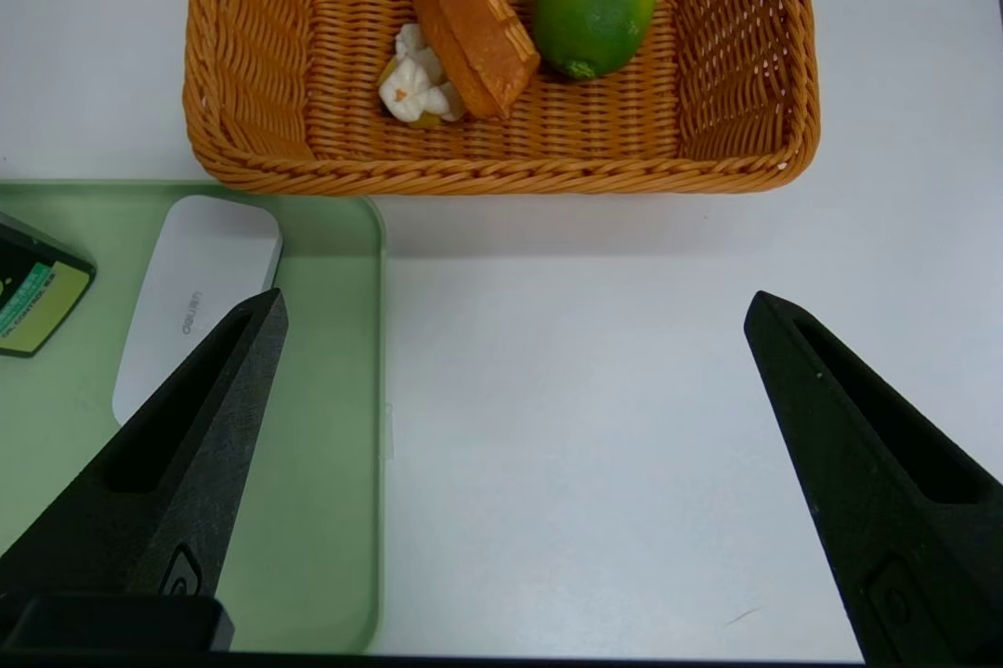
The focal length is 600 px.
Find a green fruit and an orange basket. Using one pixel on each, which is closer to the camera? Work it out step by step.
Green fruit: pixel (587, 31), depth ~ 30.9 cm
Orange basket: pixel (698, 122), depth ~ 34.4 cm
Comparison: 30.9 < 34.4
Answer: green fruit
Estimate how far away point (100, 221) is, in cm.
34.7
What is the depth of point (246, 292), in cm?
31.4
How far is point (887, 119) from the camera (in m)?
0.39
